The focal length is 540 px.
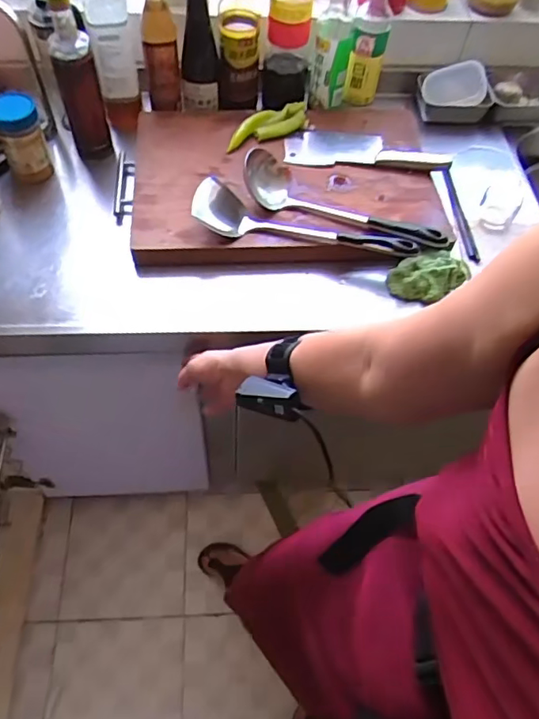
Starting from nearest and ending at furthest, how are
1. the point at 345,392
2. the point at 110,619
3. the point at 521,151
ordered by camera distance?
1. the point at 345,392
2. the point at 521,151
3. the point at 110,619

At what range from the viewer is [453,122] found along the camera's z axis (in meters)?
0.989

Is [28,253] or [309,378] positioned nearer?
[309,378]

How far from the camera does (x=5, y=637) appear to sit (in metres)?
1.118

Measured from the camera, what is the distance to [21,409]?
0.902 meters

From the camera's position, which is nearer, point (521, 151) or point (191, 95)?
point (191, 95)

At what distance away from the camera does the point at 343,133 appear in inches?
37.32

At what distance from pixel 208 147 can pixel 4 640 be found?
1.063 m

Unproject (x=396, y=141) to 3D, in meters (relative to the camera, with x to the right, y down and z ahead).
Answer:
(0.215, -0.370, 0.924)

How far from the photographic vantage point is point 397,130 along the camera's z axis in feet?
3.117

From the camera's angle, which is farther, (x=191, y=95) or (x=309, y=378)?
(x=191, y=95)

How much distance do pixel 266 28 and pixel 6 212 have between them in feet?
1.671

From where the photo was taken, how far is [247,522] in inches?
54.28

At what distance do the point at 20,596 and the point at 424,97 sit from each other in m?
1.311

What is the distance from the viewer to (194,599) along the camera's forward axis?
128.7 cm

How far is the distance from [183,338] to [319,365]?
28.5 cm

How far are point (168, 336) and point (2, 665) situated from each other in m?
0.843

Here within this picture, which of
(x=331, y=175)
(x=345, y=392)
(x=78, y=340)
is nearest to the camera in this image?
(x=345, y=392)

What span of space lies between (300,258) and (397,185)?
0.703 ft

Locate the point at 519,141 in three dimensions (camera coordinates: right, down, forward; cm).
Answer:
(47.3, -41.3, 103.8)

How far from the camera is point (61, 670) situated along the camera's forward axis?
3.825ft

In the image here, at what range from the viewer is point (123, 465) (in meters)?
1.104

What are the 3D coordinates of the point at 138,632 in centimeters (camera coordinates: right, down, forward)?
(-30.4, 63.1, 124.1)
